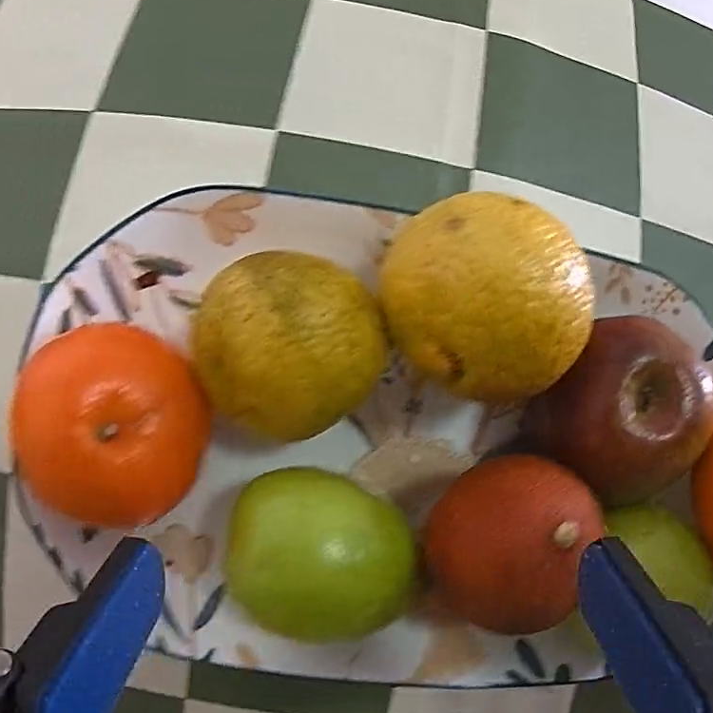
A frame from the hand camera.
For the yellow citrus fruit at pixel (486, 290), the width is 57 millimetres.
For the green apple at pixel (317, 551), the width is 53 millimetres.
Comparing the green apple at pixel (317, 551) with the floral plate, the nearer to the camera is the green apple.
Relative to the camera, the red apple at pixel (628, 418) sits at a depth of 155 millimetres.
